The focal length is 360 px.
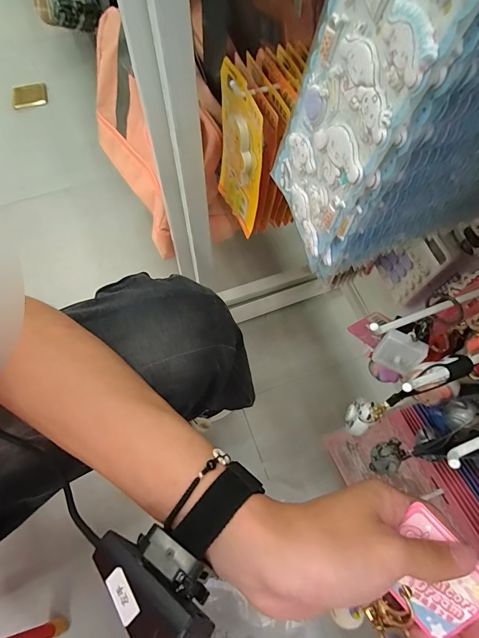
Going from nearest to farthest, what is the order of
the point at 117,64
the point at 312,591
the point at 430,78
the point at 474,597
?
the point at 430,78, the point at 312,591, the point at 474,597, the point at 117,64

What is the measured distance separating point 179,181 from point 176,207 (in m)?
0.051

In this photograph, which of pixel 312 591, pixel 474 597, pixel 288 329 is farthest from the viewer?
pixel 288 329

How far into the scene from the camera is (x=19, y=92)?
1263 mm

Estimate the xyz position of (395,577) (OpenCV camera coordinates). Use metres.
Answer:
(0.081, 0.136, 0.186)

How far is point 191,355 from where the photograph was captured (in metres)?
0.301

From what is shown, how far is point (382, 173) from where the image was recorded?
0.601ft

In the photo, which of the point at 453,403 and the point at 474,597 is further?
the point at 453,403

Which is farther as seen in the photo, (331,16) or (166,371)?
(166,371)

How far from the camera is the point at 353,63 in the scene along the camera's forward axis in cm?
18.3

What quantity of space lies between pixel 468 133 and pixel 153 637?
0.928 feet

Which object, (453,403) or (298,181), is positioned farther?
(453,403)

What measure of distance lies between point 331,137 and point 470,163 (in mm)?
79

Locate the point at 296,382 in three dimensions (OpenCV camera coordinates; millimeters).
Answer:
(135, 152, 853)

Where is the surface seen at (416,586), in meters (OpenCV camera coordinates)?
(0.109, 0.166, 0.220)

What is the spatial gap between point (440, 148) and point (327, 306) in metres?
0.744

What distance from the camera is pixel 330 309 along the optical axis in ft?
2.984

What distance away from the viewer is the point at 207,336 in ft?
1.007

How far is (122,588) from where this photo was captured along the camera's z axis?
17.5 centimetres

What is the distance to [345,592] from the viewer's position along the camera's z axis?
17.7cm

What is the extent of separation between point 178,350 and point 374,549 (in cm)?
18.9

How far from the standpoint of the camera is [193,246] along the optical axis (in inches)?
22.80
